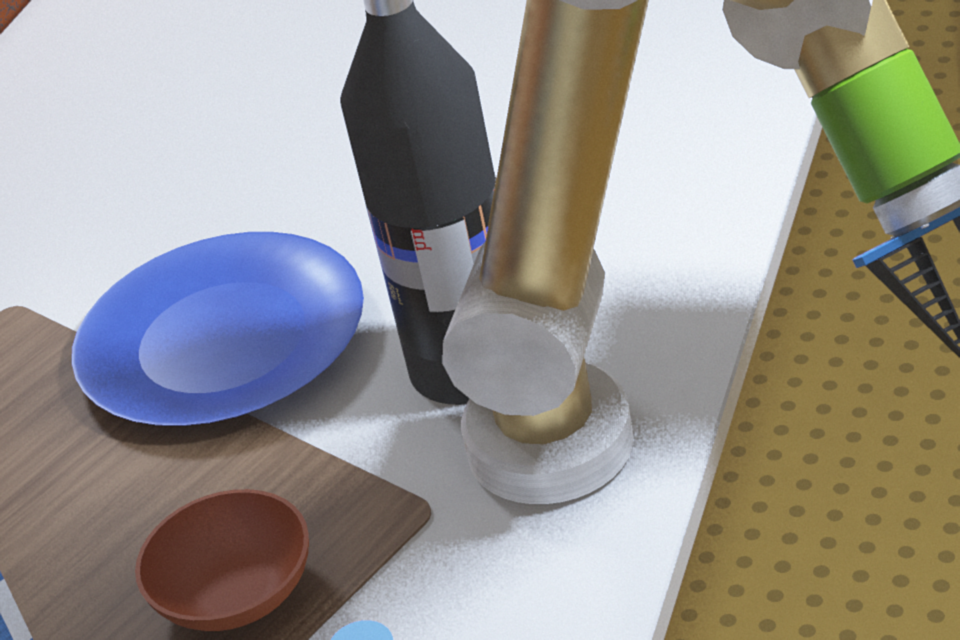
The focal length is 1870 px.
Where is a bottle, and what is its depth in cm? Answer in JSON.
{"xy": [419, 176], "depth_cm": 117.7}
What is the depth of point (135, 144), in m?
1.63
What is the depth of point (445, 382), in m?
1.29
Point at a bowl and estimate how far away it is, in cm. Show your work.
Pixel: (223, 559)
Edge pixels: (146, 599), (304, 520)
Size in the image = √((304 − 146)² + (599 − 520)²) = 177 px
True size ≈ 10.9 cm
Depth = focal length × true size / size in the image = 1870 × 10.9 / 177 = 115.2 cm
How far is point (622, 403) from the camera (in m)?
1.22
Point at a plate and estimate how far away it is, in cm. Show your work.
Pixel: (217, 328)
Edge pixels: (75, 375), (359, 280)
Size in the image = √((359 − 75)² + (375 − 280)²) = 299 px
True size ≈ 21.9 cm
Depth = focal length × true size / size in the image = 1870 × 21.9 / 299 = 137.0 cm
